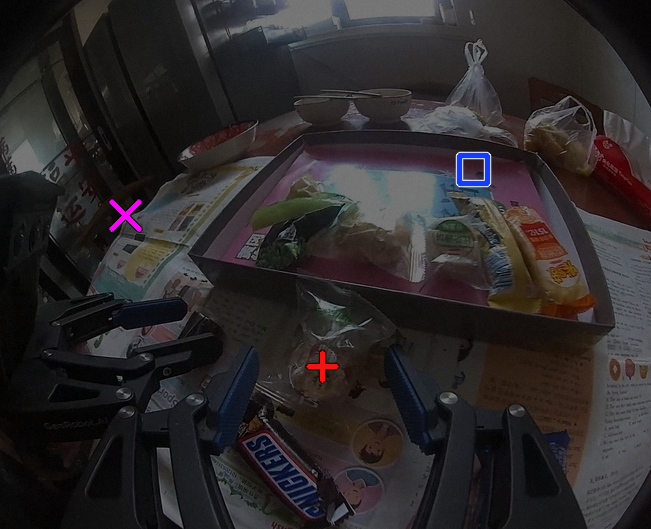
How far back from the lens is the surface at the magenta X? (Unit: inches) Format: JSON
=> {"result_in": 48.5}
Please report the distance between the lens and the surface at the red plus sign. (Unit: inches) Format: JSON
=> {"result_in": 4.2}
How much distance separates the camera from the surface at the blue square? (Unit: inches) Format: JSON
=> {"result_in": 8.5}
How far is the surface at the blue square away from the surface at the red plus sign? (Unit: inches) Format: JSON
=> {"result_in": 10.1}
